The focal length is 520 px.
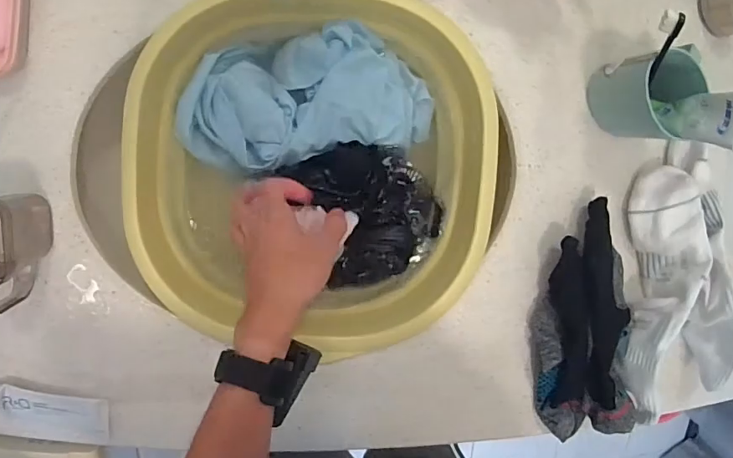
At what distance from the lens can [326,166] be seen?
490 millimetres

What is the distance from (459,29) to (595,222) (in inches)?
8.64

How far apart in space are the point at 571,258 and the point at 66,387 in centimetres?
52.7

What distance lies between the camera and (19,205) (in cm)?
40.7

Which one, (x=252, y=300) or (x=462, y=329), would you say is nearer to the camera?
(x=252, y=300)

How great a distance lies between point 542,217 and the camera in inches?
19.18

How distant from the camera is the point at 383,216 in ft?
1.65

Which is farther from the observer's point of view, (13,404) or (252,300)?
(13,404)

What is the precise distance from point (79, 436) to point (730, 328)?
0.72m

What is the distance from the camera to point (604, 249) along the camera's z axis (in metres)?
0.46

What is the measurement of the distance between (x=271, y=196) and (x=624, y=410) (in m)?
0.40

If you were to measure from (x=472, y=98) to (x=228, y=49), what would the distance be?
0.24 metres

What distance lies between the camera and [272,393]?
35.7 cm

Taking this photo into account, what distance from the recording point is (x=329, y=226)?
44.0 centimetres

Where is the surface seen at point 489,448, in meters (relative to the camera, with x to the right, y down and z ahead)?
(0.395, 0.664, 1.451)

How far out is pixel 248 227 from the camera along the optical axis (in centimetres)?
43.2

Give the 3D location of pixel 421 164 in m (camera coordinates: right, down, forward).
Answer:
(0.056, -0.066, 0.523)

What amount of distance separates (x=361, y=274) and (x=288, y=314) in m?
0.14

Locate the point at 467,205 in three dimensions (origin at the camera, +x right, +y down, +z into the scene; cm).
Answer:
(9.9, -2.3, 49.9)

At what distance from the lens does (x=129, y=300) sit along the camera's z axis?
45.1 centimetres
